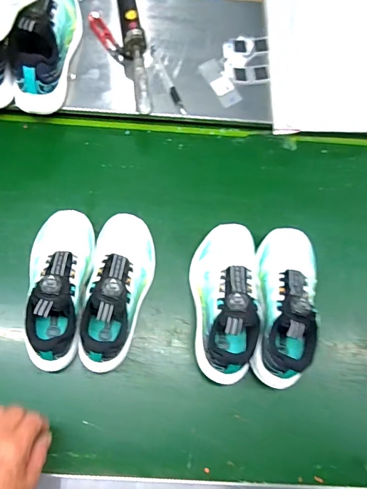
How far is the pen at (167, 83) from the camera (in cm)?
66.8
